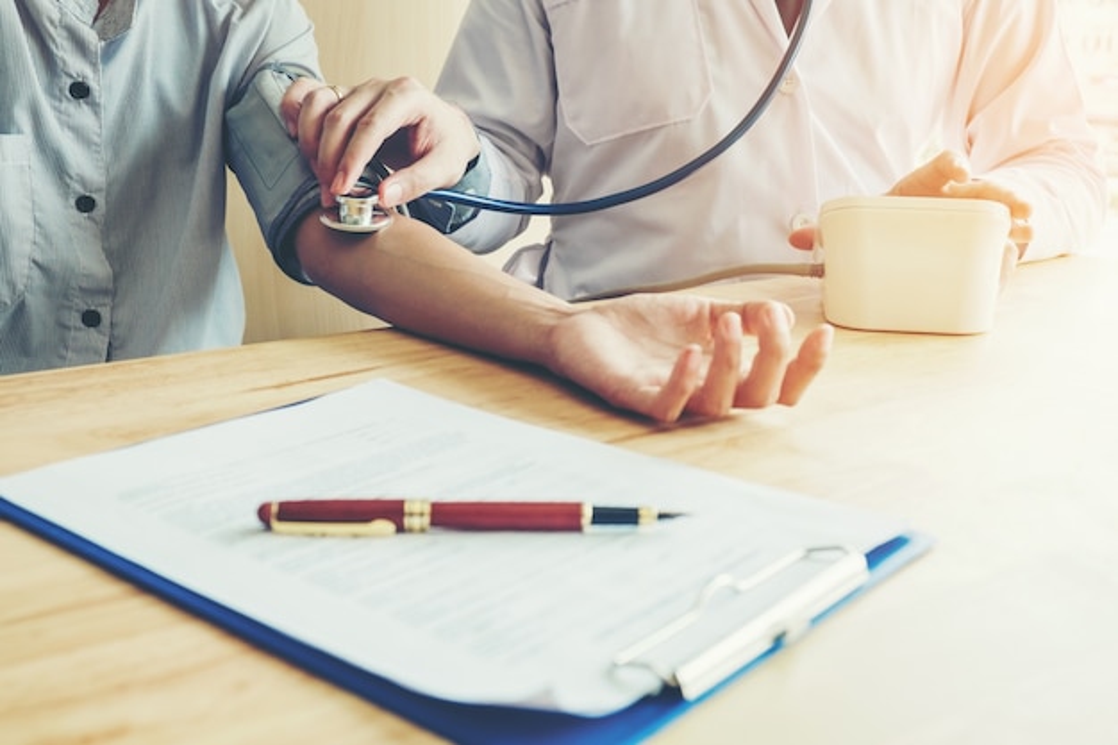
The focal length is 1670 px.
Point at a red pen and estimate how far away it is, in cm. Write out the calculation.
Position in the image: (440, 517)
Edges: (258, 513), (679, 513)
Span in pixels = 679 - 258 = 421 px
True span: about 15.2 cm
Distance = focal length * true span / span in pixels = 1670 * 15.2 / 421 = 60.3 cm
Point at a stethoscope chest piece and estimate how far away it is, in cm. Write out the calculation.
Position in the image: (358, 211)
Edges: (318, 217), (390, 213)
Span in pixels = sqrt((390 - 318)^2 + (217 - 213)^2) = 72 px
True span: about 3.8 cm
Distance = focal length * true span / span in pixels = 1670 * 3.8 / 72 = 88.1 cm
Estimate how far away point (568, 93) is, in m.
1.207
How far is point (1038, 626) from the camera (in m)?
0.574
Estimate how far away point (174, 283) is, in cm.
101.4
